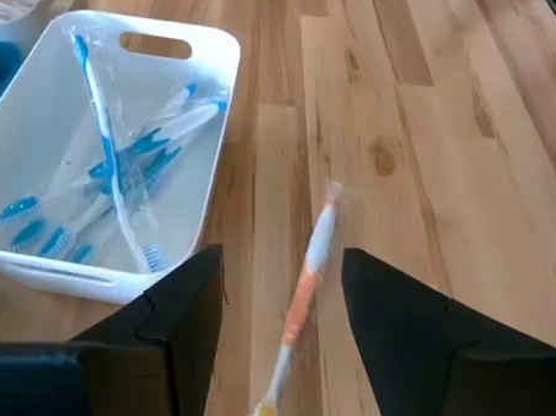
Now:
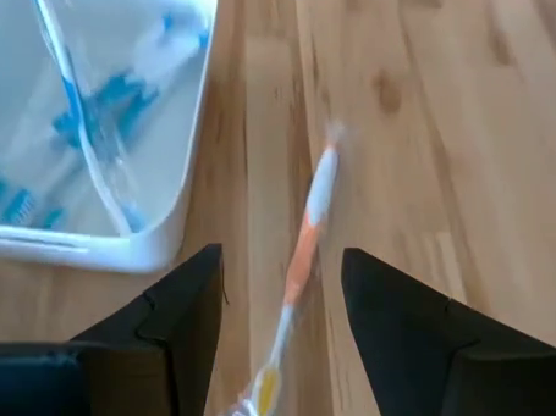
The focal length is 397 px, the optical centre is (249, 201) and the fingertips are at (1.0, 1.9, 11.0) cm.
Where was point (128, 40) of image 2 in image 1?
[158, 105]
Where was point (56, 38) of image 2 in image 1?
[99, 102]
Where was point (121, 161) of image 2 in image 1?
[145, 207]
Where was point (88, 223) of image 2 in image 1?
[112, 261]
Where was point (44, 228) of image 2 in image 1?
[76, 262]
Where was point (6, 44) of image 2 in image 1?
[55, 104]
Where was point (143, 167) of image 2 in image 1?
[163, 213]
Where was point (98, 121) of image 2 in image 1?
[128, 172]
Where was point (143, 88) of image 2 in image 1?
[167, 145]
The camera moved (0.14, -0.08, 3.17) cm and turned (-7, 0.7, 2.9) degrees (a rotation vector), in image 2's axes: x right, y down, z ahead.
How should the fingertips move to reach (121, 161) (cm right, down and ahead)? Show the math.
Match in image 1: (145, 207)
Lens distortion: small
With the camera's turn undone = (145, 207) rotated by (7, -0.7, -2.9) degrees = (138, 164)
Parallax in x = 138 − 121 = 17 px
Pixels from centre = 138 − 249 = -111 px
Depth = (focal length × move right − pixels from centre × move ahead) ÷ parallax = (397 × 0.14 − (-111) × 3.17) ÷ 17 = (55.58 − (-351.87)) ÷ 17 = 407.45 ÷ 17 = 24.0 cm
Right of the camera = (x − centre x) × depth ÷ focal length = (121 − 249) × 24.0 ÷ 397 = -7.7 cm
Down from the camera = (y − centre y) × depth ÷ focal length = (161 − 201) × 24.0 ÷ 397 = -2.4 cm
From the fingertips = (right, down, depth) − fingertips = (-7.7, -2.4, 24.0) − (1.0, 1.9, 11.0) = (-8.7, -4.3, 13.0) cm
Between the fingers? no
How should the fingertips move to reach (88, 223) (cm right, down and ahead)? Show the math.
Match in image 1: (112, 261)
Lens distortion: small
With the camera's turn undone = (112, 261) rotated by (7, -0.7, -2.9) degrees = (110, 219)
Parallax in x = 110 − 88 = 22 px
Pixels from centre = 110 − 249 = -139 px
Depth = (focal length × move right − pixels from centre × move ahead) ÷ parallax = (397 × 0.14 − (-139) × 3.17) ÷ 22 = (55.58 − (-440.63)) ÷ 22 = 496.21 ÷ 22 = 22.6 cm
Right of the camera = (x − centre x) × depth ÷ focal length = (88 − 249) × 22.6 ÷ 397 = -9.2 cm
Down from the camera = (y − centre y) × depth ÷ focal length = (223 − 201) × 22.6 ÷ 397 = 1.3 cm
From the fingertips = (right, down, depth) − fingertips = (-9.2, 1.3, 22.6) − (1.0, 1.9, 11.0) = (-10.2, -0.6, 11.6) cm
Between the fingers? no
